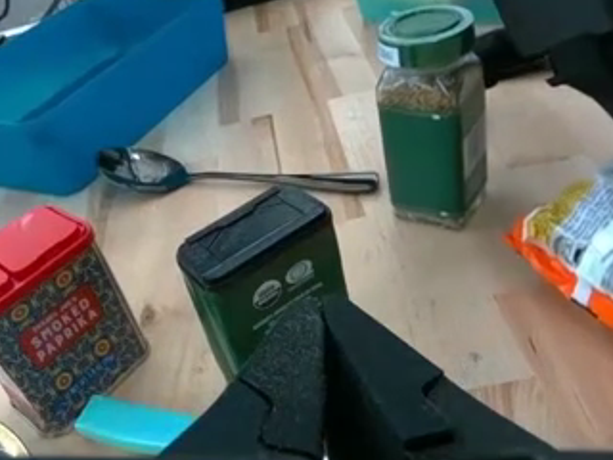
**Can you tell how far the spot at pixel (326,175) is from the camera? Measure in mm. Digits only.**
395

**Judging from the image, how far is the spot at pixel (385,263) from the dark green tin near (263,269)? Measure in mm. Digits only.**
116

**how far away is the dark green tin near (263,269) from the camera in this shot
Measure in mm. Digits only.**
229

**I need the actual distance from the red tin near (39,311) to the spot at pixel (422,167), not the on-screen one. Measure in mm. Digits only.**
196

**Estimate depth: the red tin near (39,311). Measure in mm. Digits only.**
250

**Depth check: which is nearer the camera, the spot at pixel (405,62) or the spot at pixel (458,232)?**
spot at pixel (405,62)

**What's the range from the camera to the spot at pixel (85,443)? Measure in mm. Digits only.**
272

